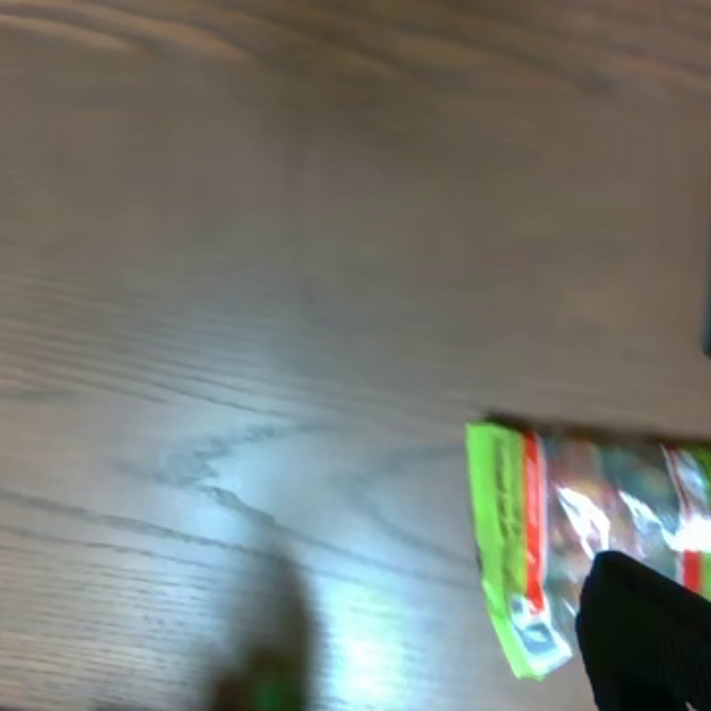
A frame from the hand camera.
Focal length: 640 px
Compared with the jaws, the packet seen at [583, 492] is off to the right.
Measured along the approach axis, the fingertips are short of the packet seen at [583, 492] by 188 mm.
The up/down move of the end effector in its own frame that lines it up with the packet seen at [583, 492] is 131 mm down.
